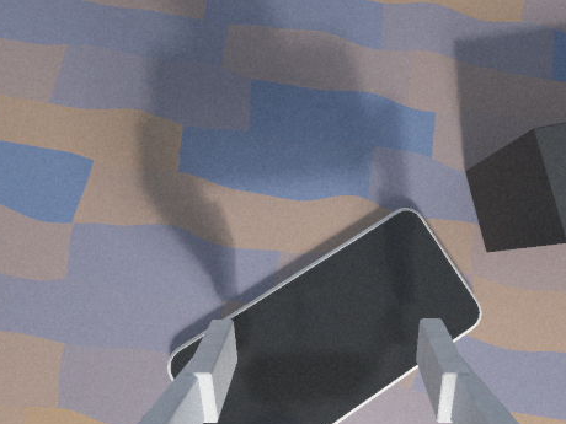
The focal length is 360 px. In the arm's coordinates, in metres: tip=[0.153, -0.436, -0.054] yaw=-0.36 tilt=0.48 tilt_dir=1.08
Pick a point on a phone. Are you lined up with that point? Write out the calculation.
Phone: pixel (331, 342)
Where the gripper would land: (323, 332)
Offset right in the picture ≈ 0.005 m
Offset up in the picture ≈ -0.005 m
Picture right, in the arm's axes = (cos(yaw), sin(yaw)) = (cos(-0.36), sin(-0.36)) = (0.936, -0.352)
Picture up, in the arm's axes = (-sin(yaw), cos(yaw)) = (0.352, 0.936)
Move = offset right × picture right + offset up × picture up = 0.005 × (0.936, -0.352) + (-0.005) × (0.352, 0.936) = (0.003, -0.006) m
Goal = tip + move = (0.153, -0.436) + (0.003, -0.006) = (0.156, -0.442) m
Distance to move = √(0.003² + (-0.006)²) = 0.007 m
Lined up (within 0.02 m)? 0.007 < 0.02, so yes
